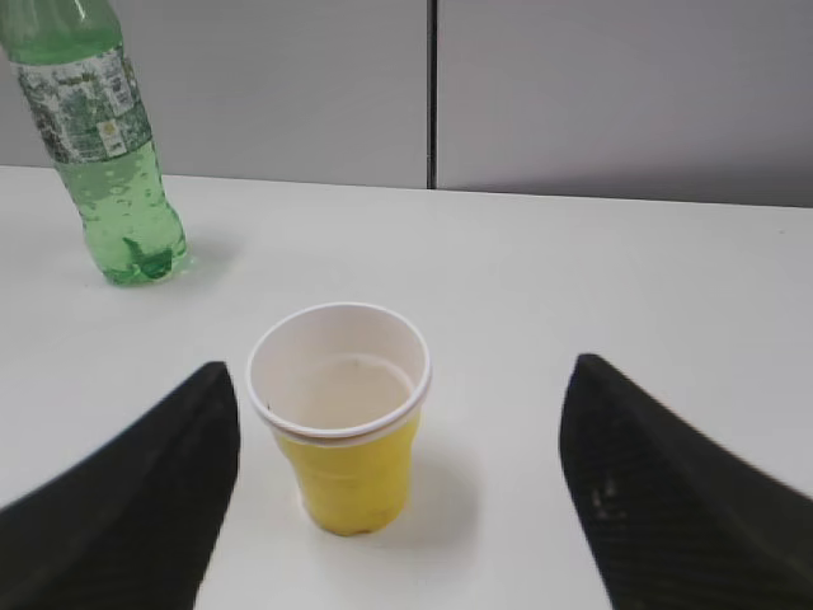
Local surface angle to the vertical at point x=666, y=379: 90°
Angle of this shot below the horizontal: 40°
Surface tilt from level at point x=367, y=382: 69°
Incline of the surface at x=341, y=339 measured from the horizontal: 80°
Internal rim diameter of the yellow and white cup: 0.066 m
